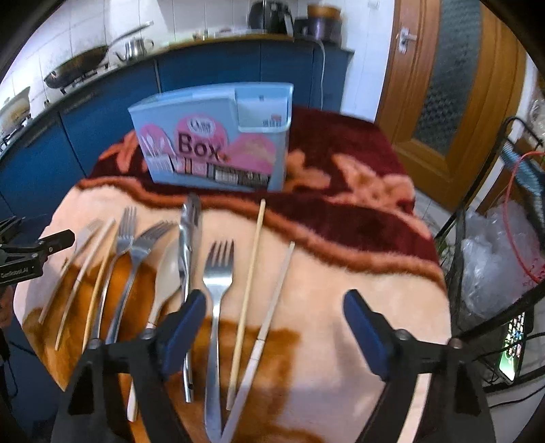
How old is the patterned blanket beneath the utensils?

The age of the blanket cannot be determined from the photo.

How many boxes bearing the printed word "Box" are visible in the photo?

One box bearing that word is visible.

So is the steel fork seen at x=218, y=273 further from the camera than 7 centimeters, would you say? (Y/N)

Y

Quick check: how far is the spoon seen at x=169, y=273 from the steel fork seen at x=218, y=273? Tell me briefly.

~4.6 centimeters

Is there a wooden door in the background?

Yes, there is a wooden door in the background.

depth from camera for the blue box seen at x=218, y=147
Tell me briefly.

Looks like 19.3 centimeters.

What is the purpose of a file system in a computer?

A file system organises how data is stored on and retrieved from a storage device.

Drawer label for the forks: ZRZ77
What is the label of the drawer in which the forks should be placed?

The forks should be placed in the drawer labelled ZRZ77.

